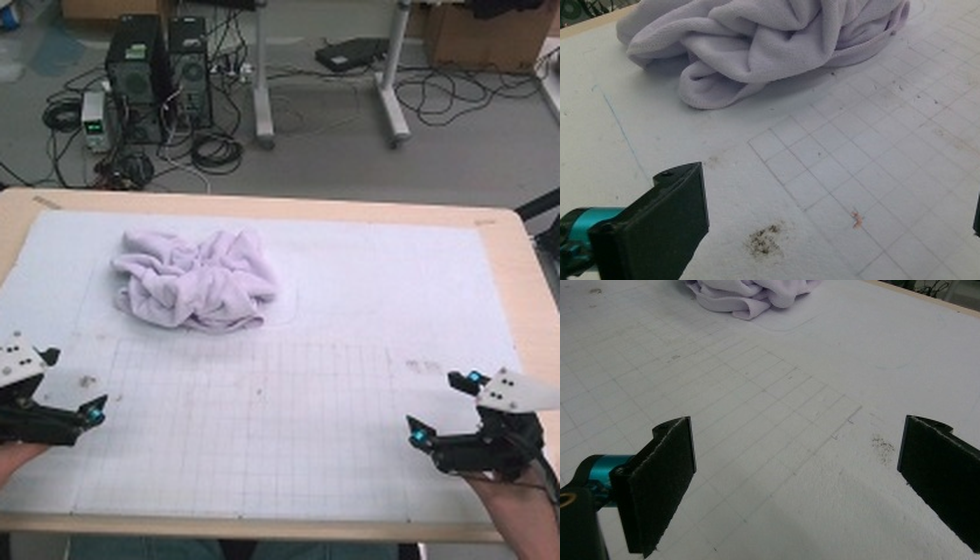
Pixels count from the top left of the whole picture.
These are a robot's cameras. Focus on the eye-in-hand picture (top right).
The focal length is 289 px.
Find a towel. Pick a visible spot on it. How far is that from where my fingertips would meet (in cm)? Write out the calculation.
Where the fingertips would meet: pixel (836, 178), depth ≈ 11.4 cm
Towel: pixel (756, 46), depth ≈ 21.0 cm
Ahead = object depth - fingertip depth = 21.0 - 11.4 = 9.6 cm
Right of the fingertips ≈ -5.0 cm
Down from the fingertips ≈ -9.1 cm
Straight-line distance = √(ahead² + right² + down²) = √(9.6² + (-5.0)² + (-9.1)²) = 14.1 cm
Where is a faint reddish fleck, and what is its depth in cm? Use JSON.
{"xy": [857, 218], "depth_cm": 17.2}
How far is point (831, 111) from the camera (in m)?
0.226
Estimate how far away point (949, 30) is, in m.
0.285
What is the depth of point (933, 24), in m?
0.293
